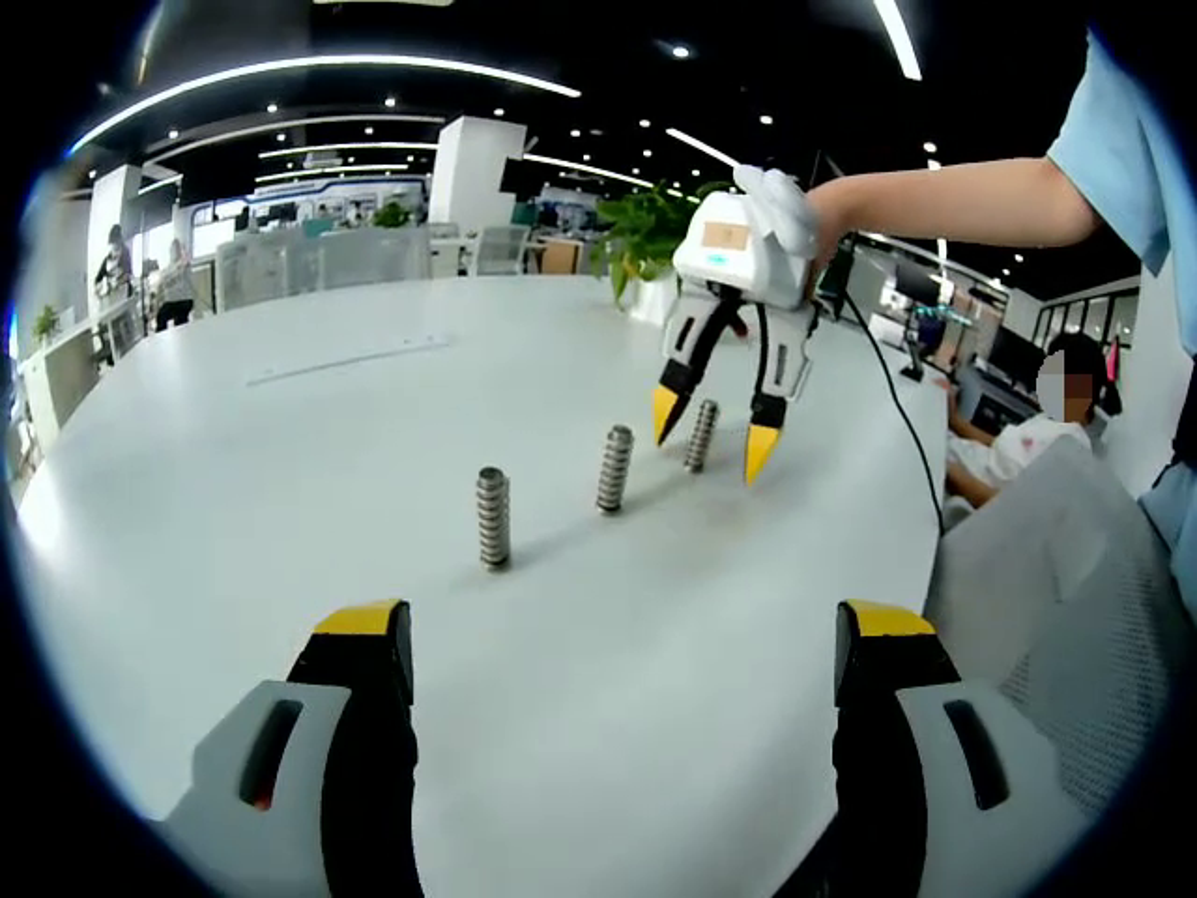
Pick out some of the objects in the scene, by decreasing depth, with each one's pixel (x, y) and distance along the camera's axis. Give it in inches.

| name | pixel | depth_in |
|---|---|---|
| black computer monitor | [915, 283] | 142.5 |
| black computer monitor | [522, 178] | 124.7 |
| grey mesh chair | [500, 249] | 113.1 |
| green potted plant | [393, 216] | 94.8 |
| grey mesh chair | [358, 257] | 32.8 |
| green potted plant | [648, 227] | 24.5 |
| metal spring | [707, 414] | 11.1 |
| metal spring | [616, 457] | 8.9 |
| metal spring | [492, 487] | 6.5 |

